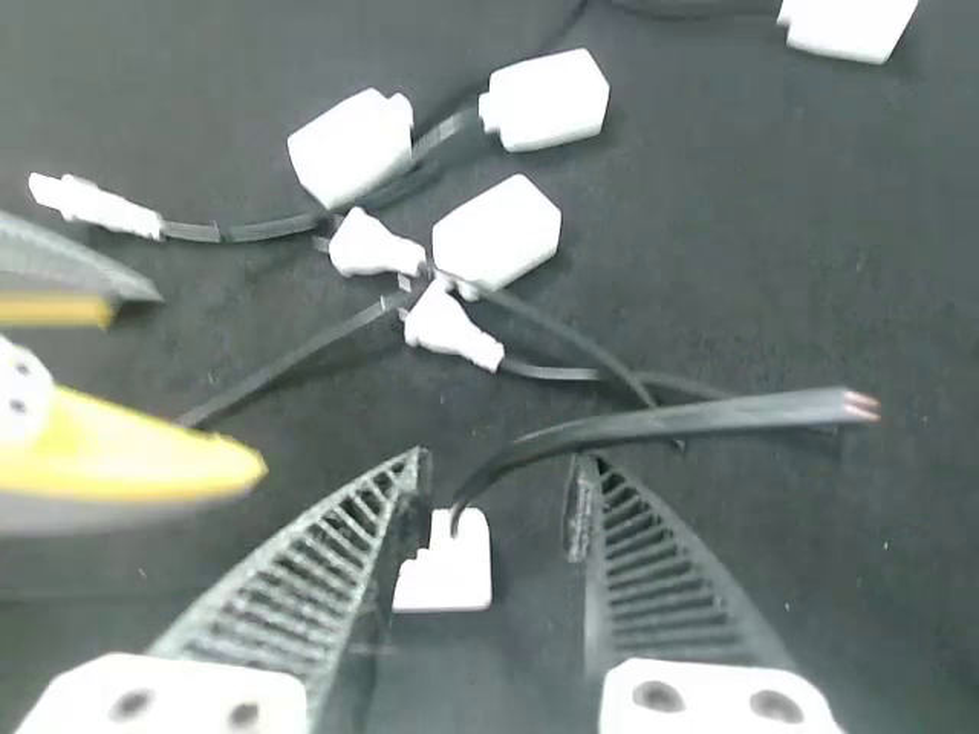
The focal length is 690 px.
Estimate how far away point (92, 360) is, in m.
0.281
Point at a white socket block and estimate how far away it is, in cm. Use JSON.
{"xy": [505, 230], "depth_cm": 27.7}
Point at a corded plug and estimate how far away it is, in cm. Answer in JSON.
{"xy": [439, 328], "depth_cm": 27.0}
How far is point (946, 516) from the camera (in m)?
0.242
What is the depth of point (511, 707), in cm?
22.5
